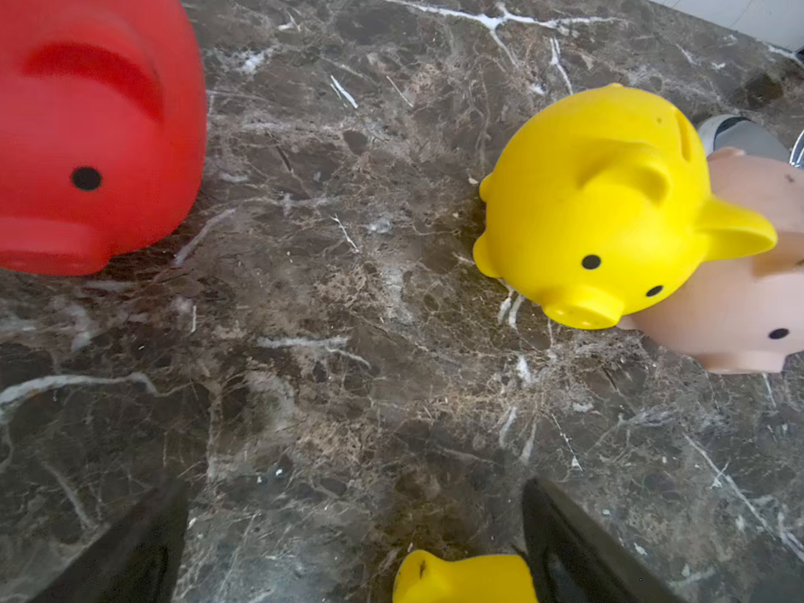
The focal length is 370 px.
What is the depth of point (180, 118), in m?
0.13
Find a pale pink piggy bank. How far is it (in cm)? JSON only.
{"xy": [754, 308], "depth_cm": 18.9}
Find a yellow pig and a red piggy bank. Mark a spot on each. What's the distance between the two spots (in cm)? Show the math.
Yellow pig: at (606, 218), depth ~ 16.2 cm
Red piggy bank: at (18, 84), depth ~ 9.5 cm
Offset across the image ~ 19.7 cm
Depth offset = 16.2 - 9.5 = 6.7 cm
Total distance = sqrt(offset across the image**2 + depth offset**2) = sqrt(19.7**2 + 6.7**2) = 20.8 cm
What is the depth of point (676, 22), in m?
0.41
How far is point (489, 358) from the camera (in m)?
0.23
